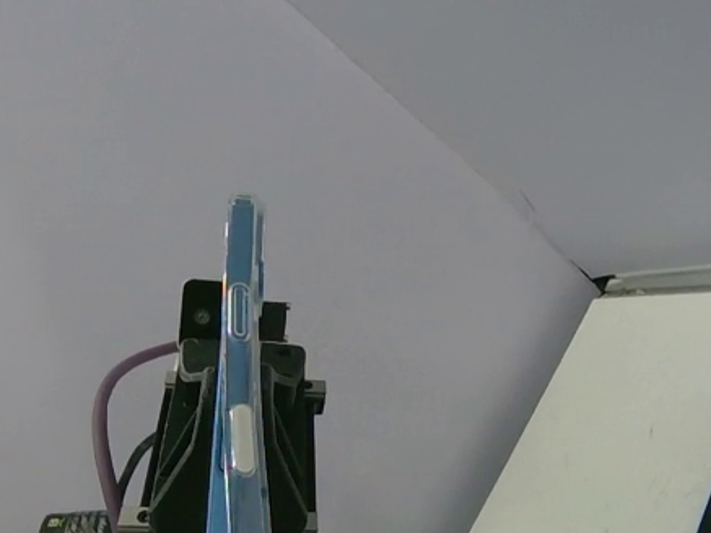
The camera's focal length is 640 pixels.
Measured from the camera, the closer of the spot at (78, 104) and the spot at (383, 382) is the spot at (78, 104).
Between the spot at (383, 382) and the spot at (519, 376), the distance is 17.4 centimetres.
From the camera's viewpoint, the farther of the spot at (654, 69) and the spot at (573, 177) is the spot at (573, 177).
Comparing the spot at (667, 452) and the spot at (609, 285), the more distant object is the spot at (609, 285).
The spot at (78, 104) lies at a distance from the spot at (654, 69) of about 49.5 centimetres.
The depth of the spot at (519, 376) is 74.7 centimetres.
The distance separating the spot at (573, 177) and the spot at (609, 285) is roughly 16.1 centimetres.
